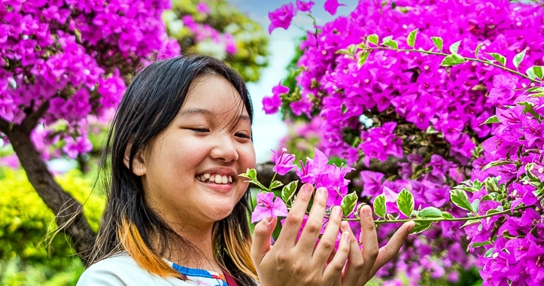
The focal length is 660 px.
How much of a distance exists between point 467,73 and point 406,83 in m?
0.16

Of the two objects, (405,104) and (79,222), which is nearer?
(405,104)

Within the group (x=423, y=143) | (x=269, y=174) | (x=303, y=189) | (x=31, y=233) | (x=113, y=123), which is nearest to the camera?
(x=303, y=189)

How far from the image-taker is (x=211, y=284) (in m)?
1.43

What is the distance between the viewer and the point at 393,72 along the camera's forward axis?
191 centimetres

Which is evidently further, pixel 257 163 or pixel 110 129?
pixel 257 163

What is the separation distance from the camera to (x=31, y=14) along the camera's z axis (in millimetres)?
2349

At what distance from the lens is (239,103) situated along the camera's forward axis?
152cm

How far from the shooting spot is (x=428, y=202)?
5.92 feet

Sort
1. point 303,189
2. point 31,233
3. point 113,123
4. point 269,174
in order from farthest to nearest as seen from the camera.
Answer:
point 31,233 > point 269,174 > point 113,123 > point 303,189

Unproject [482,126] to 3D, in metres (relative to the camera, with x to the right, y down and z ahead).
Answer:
(0.58, -0.05, 1.88)

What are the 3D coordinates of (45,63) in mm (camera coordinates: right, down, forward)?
(-788, -277, 2279)

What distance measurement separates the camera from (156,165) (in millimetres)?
1431

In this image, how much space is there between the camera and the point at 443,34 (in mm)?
1991

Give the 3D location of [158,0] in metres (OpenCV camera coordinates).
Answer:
(-0.47, -0.59, 2.76)

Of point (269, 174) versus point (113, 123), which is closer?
point (113, 123)

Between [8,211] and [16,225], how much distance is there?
0.10 metres

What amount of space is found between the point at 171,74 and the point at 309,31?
940 mm

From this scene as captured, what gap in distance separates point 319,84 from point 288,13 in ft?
0.91

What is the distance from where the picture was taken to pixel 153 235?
1.46 metres

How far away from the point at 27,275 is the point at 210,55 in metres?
4.80

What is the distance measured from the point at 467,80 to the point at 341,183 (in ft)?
2.73

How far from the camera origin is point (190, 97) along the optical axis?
1.46 m
